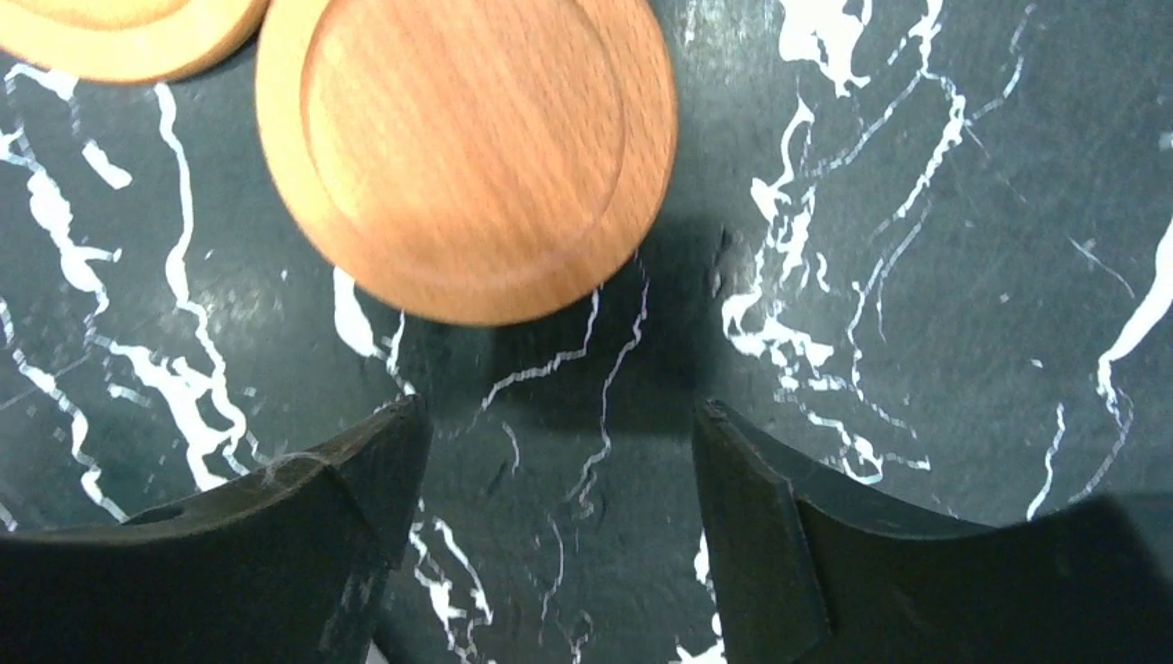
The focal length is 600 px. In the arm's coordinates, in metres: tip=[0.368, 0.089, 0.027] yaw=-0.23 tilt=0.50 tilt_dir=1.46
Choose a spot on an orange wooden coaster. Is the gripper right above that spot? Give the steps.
Orange wooden coaster: pixel (466, 118)
Going straight down, the gripper lands at: (560, 387)
Error right in the picture ≈ -0.018 m
Error up in the picture ≈ 0.068 m
Picture right, in the arm's axes = (cos(yaw), sin(yaw)) = (cos(-0.23), sin(-0.23)) = (0.974, -0.228)
Picture up, in the arm's axes = (-sin(yaw), cos(yaw)) = (0.228, 0.974)
Move = error right × picture right + error up × picture up = -0.018 × (0.974, -0.228) + 0.068 × (0.228, 0.974) = (-0.002, 0.070) m
New position = tip + move = (0.368, 0.089) + (-0.002, 0.070) = (0.366, 0.159) m
Distance to move = √((-0.002)² + 0.070²) = 0.070 m
Lined up (within 0.02 m)? 0.070 ≥ 0.02, so no
